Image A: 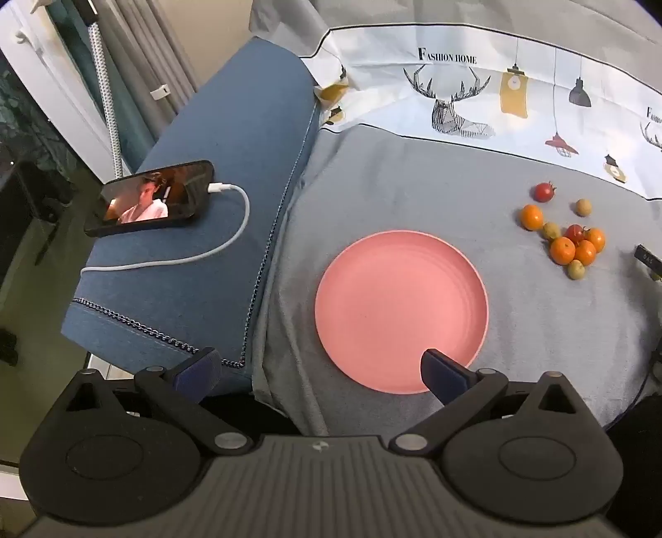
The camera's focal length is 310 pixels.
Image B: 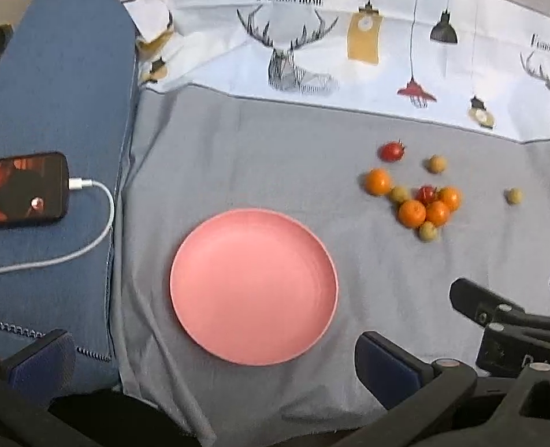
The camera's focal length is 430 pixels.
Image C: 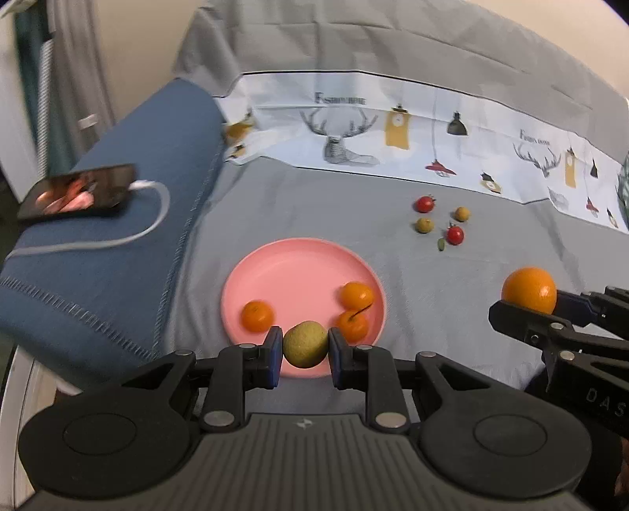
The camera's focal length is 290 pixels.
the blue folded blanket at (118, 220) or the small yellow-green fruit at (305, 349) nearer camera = the small yellow-green fruit
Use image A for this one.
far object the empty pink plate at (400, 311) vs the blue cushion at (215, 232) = the empty pink plate
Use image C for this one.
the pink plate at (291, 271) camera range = 394 millimeters
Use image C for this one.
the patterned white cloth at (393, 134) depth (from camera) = 649 millimeters
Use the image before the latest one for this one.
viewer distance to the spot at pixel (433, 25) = 743 millimeters
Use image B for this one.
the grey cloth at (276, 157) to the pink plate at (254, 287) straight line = 209 millimeters
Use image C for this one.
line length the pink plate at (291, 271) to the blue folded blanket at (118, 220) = 229 millimeters
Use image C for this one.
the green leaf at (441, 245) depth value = 457 millimeters
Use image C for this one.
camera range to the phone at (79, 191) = 241 millimeters
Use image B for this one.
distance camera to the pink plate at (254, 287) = 514 millimeters
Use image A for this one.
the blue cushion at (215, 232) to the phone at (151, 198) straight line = 82 millimeters
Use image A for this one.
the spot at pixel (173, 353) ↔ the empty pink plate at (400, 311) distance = 246 millimeters
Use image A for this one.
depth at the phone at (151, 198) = 274 millimeters
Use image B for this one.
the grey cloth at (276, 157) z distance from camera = 627 millimeters
